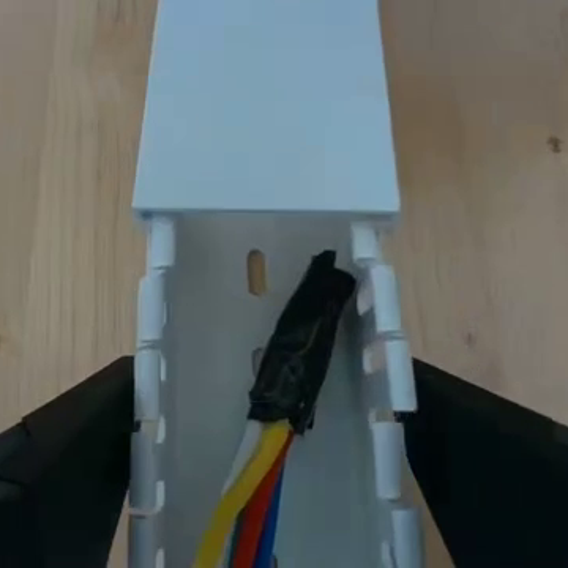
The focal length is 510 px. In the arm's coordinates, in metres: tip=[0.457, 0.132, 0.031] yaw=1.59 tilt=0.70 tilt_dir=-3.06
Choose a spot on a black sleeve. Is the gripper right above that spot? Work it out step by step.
Black sleeve: pixel (302, 341)
Spot straight below the gripper: (275, 377)
Gap right in the picture ≈ 0.006 m
Gap up in the picture ≈ 0.007 m
Picture right, in the arm's axes = (cos(yaw), sin(yaw)) = (cos(1.59), sin(1.59)) = (-0.019, 1.000)
Picture up, in the arm's axes = (-sin(yaw), cos(yaw)) = (-1.000, -0.019)
Move = gap right × picture right + gap up × picture up = 0.006 × (-0.019, 1.000) + 0.007 × (-1.000, -0.019) = (-0.007, 0.006) m
New position = tip + move = (0.457, 0.132) + (-0.007, 0.006) = (0.450, 0.138) m
Distance to move = √((-0.007)² + 0.006²) = 0.009 m
Lined up (within 0.02 m)? 0.009 < 0.02, so yes
